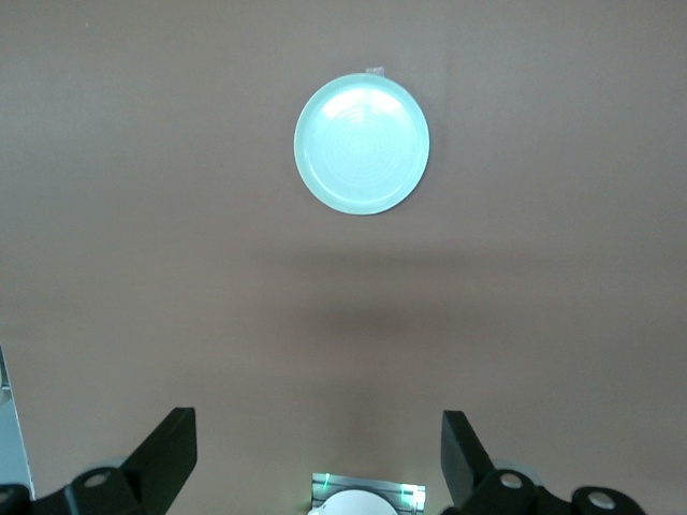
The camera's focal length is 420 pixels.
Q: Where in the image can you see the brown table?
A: (558, 268)
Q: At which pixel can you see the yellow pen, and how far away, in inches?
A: Not visible
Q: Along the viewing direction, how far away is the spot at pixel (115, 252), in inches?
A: 27.0
